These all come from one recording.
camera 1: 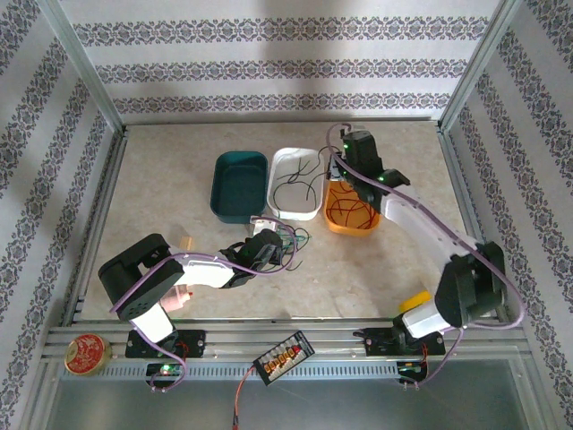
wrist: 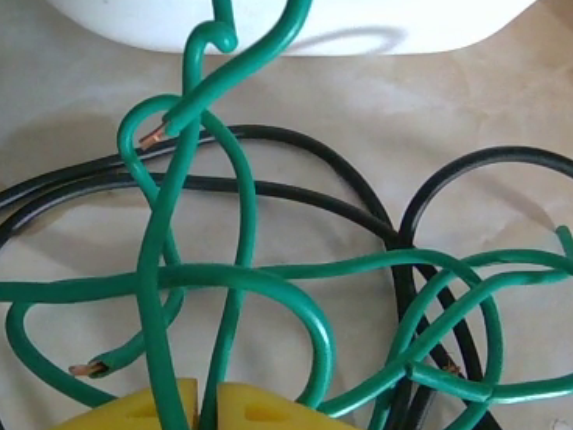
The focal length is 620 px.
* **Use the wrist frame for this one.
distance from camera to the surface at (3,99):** 129 mm.
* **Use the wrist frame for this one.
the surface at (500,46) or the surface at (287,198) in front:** The surface at (287,198).
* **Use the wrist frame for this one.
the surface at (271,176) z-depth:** 144 mm.
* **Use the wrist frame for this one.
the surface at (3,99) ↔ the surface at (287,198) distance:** 67 mm.
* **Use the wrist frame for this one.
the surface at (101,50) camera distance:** 141 mm.
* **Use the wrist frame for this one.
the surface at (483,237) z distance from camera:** 157 mm.
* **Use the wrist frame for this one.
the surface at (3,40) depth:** 134 mm.
